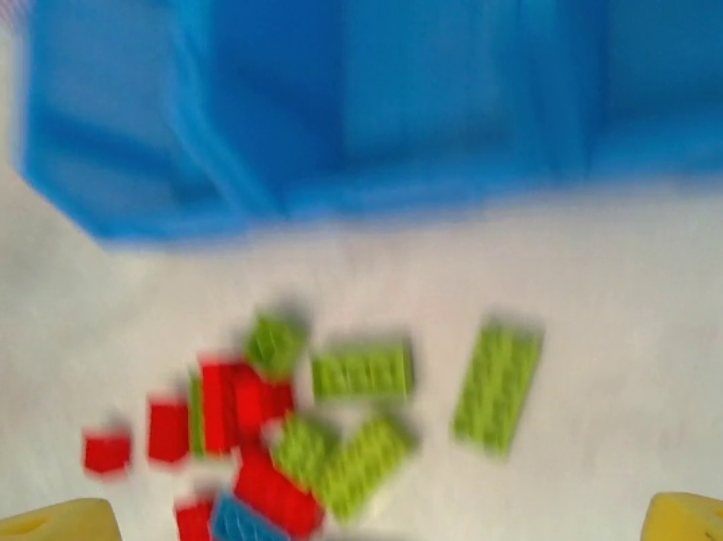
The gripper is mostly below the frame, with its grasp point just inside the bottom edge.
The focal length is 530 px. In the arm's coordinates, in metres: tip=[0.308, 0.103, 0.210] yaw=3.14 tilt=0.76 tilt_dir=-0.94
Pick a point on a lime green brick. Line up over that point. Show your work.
Lime green brick: pixel (497, 383)
Where the gripper would land: (568, 437)
Error right in the picture ≈ -0.032 m
Error up in the picture ≈ 0.027 m
Picture right, in the arm's axes = (cos(yaw), sin(yaw)) = (cos(3.14), sin(3.14)) = (-1.000, 0.002)
Picture up, in the arm's axes = (-sin(yaw), cos(yaw)) = (-0.002, -1.000)
Move = error right × picture right + error up × picture up = -0.032 × (-1.000, 0.002) + 0.027 × (-0.002, -1.000) = (0.032, -0.027) m
New position = tip + move = (0.308, 0.103) + (0.032, -0.027) = (0.340, 0.076) m
Length of the move = √(0.032² + (-0.027)²) = 0.042 m
Lined up already (within 0.02 m)? 0.042 ≥ 0.02, so no
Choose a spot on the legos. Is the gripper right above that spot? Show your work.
Legos: pixel (296, 471)
Where the gripper would land: (568, 437)
Error right in the picture ≈ -0.154 m
Error up in the picture ≈ -0.024 m
Picture right, in the arm's axes = (cos(yaw), sin(yaw)) = (cos(3.14), sin(3.14)) = (-1.000, 0.002)
Picture up, in the arm's axes = (-sin(yaw), cos(yaw)) = (-0.002, -1.000)
Move = error right × picture right + error up × picture up = -0.154 × (-1.000, 0.002) + (-0.024) × (-0.002, -1.000) = (0.154, 0.024) m
New position = tip + move = (0.308, 0.103) + (0.154, 0.024) = (0.462, 0.127) m
Length of the move = √(0.154² + 0.024²) = 0.156 m
Lined up (within 0.02 m)? 0.156 ≥ 0.02, so no
